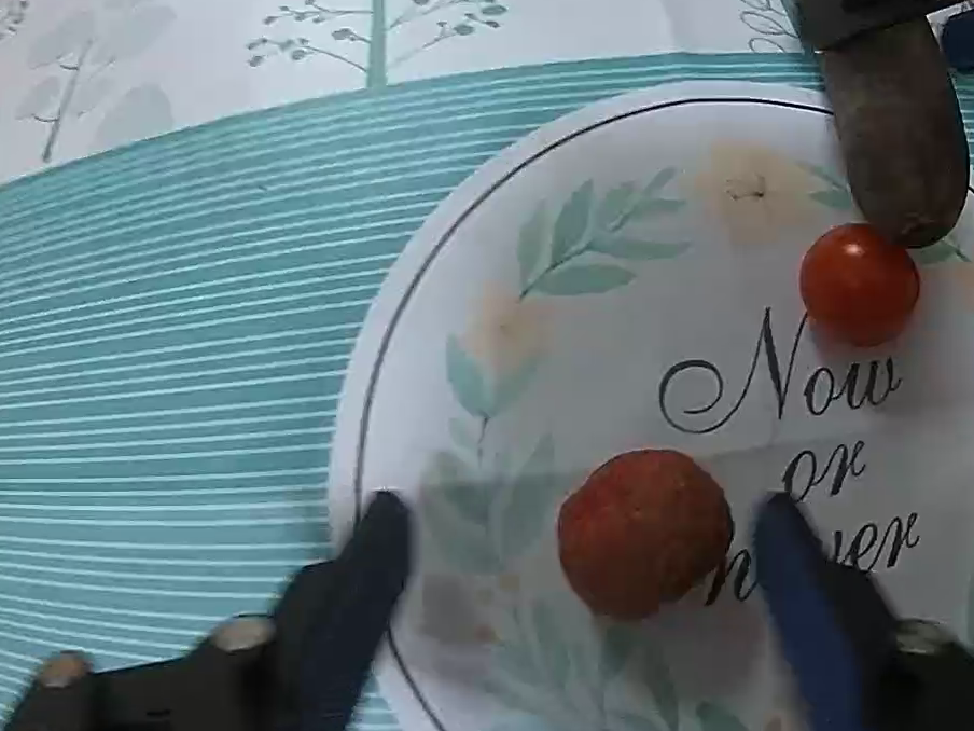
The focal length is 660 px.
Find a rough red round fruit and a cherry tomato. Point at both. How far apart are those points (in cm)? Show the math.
Rough red round fruit: pixel (644, 533), depth ≈ 10.8 cm
Cherry tomato: pixel (860, 285), depth ≈ 12.8 cm
Difference across the image ≈ 6.4 cm
Depth difference = 12.8 − 10.8 = 2.0 cm
Straight-line distance = √(difference across the image² + depth difference²) = √(6.4² + 2.0²) = 6.7 cm
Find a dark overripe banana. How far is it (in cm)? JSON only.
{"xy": [875, 81], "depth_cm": 13.2}
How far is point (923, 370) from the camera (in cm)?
14.3
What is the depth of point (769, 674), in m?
0.12
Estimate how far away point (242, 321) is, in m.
0.15
